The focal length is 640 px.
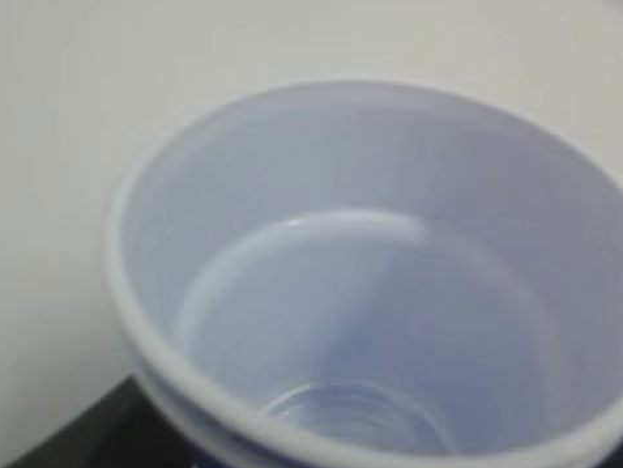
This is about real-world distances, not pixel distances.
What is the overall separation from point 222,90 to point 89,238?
0.094m

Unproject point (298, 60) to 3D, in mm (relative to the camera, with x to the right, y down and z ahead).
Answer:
(-6, -78, 290)

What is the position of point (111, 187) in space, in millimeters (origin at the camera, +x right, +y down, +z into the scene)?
(-66, -15, 219)

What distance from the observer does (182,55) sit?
28.6cm

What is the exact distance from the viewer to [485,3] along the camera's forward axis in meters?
0.351

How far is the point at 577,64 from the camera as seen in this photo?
30.6cm

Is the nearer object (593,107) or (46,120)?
(46,120)

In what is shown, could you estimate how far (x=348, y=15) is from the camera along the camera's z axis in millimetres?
327

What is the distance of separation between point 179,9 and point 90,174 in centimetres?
13.0

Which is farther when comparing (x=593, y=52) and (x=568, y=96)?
(x=593, y=52)

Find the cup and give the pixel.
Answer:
(378, 317)

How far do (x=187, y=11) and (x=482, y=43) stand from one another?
0.478ft

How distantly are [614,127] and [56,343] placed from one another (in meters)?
0.228

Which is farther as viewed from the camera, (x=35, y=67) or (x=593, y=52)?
(x=593, y=52)

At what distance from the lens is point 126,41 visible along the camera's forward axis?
291 mm

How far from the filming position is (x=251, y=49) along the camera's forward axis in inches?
11.62

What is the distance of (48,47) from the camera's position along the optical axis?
0.928 ft

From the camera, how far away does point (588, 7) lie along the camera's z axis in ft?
1.172
